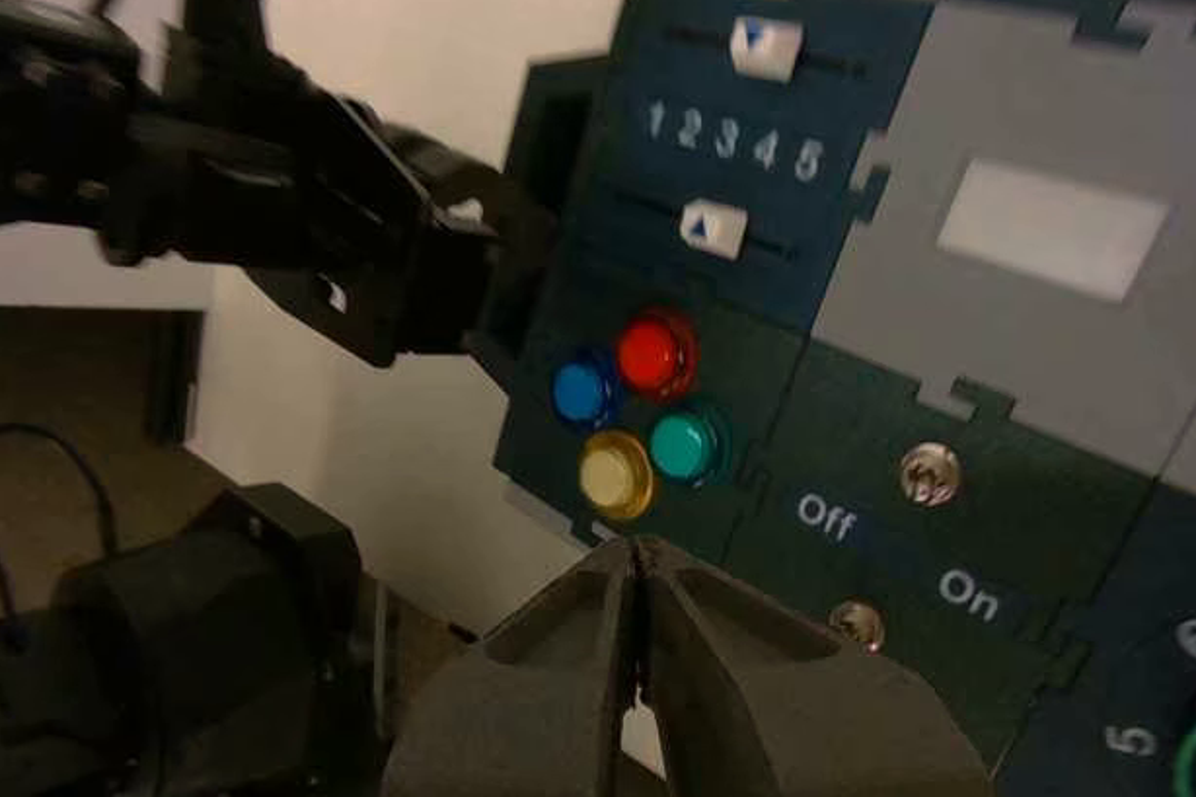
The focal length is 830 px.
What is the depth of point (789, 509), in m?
0.27
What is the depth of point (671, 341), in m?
0.28
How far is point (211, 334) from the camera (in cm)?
64.4
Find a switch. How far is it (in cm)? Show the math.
Location: (766, 41)
Opposite edges: (732, 42), (797, 54)
Size in pixels = sqrt((797 - 732)^2 + (54 - 42)^2) = 66 px
Actual size ≈ 2.2 cm
Depth = focal length * actual size / size in pixels = 830 * 2.2 / 66 = 27.7 cm
